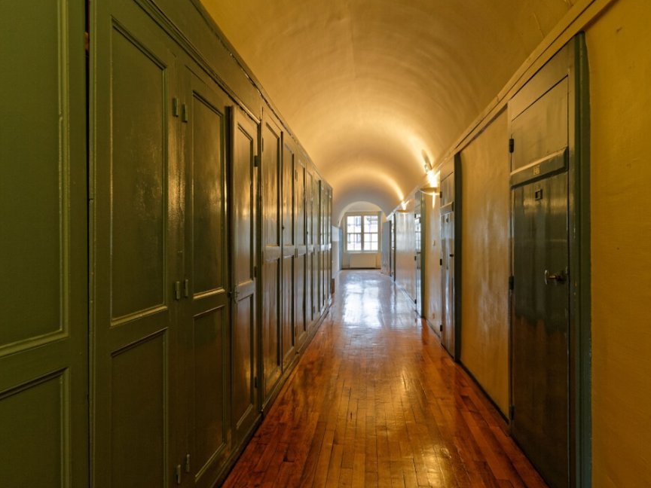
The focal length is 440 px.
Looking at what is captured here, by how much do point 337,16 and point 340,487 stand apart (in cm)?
356

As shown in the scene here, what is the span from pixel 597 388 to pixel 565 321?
1.18 feet

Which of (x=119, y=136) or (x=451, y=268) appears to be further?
(x=451, y=268)

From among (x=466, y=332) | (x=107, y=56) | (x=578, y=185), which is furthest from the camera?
(x=466, y=332)

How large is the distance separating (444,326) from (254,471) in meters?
3.98

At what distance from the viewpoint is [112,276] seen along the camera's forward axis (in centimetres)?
152

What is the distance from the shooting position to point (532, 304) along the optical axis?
9.47ft

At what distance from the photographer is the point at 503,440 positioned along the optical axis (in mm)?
3248

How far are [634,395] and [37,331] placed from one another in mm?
2241

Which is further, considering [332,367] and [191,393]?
[332,367]

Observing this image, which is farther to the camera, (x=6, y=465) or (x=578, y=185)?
(x=578, y=185)

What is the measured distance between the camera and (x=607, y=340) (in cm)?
211

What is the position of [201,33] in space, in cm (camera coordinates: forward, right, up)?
(235, -65, 110)

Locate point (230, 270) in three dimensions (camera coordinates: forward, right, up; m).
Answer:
(2.84, -0.62, -0.18)

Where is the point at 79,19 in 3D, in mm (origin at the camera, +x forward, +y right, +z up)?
(1369, -763, 691)

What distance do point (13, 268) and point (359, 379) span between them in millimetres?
4042

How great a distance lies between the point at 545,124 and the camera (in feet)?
8.88

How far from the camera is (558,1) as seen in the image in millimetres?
2554

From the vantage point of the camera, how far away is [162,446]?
1853 mm

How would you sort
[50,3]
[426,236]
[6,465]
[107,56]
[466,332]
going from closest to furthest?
[6,465], [50,3], [107,56], [466,332], [426,236]

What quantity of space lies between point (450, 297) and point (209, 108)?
4.08 metres

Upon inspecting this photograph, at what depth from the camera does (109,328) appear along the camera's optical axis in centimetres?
148

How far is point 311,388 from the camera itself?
14.4 feet
